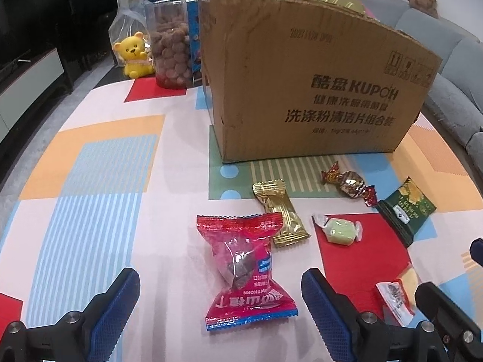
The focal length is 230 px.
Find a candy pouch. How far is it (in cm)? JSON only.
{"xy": [251, 296], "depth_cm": 12.4}
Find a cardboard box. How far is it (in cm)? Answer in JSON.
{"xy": [301, 76], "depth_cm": 14.1}
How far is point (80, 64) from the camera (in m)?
1.440
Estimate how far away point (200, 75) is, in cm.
30.0
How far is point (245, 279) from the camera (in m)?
0.127
